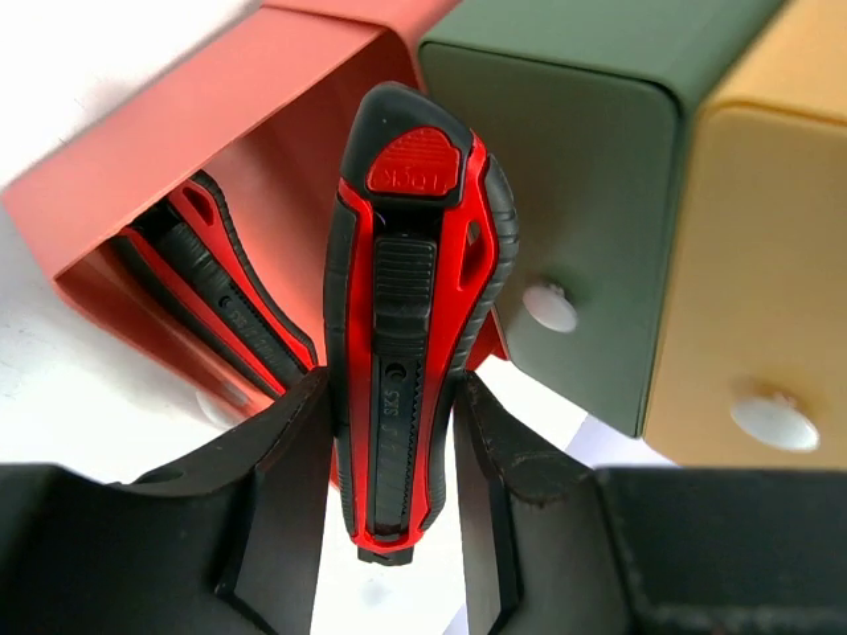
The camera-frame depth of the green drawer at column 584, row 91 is 0.107 metres.
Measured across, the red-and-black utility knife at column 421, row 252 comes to 0.035 metres.
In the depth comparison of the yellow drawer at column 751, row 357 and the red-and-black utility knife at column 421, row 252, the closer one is the red-and-black utility knife.
